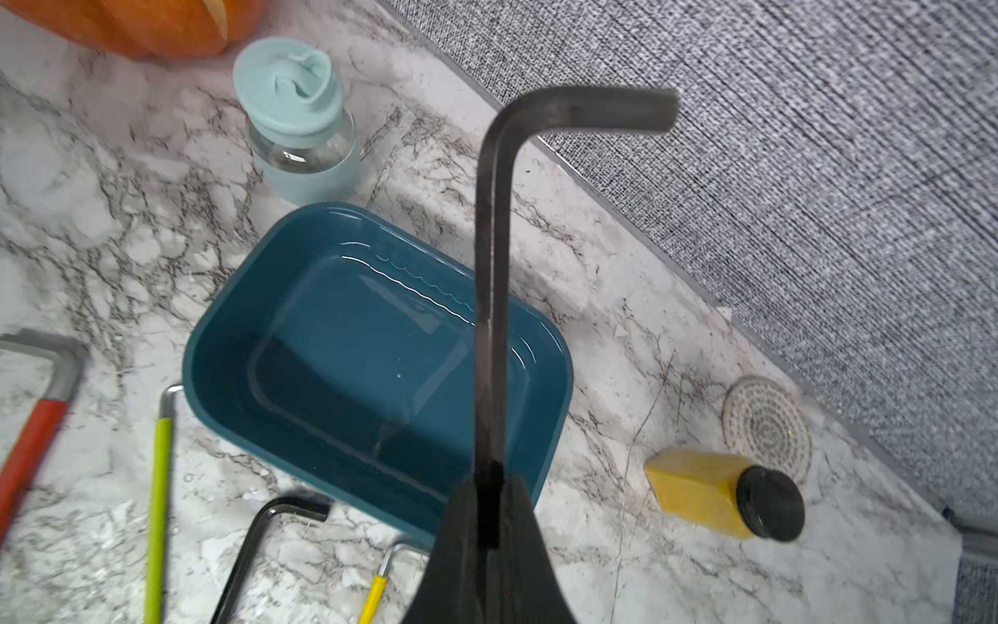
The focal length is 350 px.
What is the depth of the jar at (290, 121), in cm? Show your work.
True size ~ 7.1 cm
Edge pixels: (246, 132), (345, 109)
Apparent size = sqrt((345 - 246)**2 + (132 - 109)**2) = 102 px
Distance from the camera = focal length * true size / apparent size = 350 * 7.1 / 102 = 24.4 cm
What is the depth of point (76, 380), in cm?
24.7
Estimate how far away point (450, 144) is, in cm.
38.7
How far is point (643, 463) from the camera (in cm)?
33.5
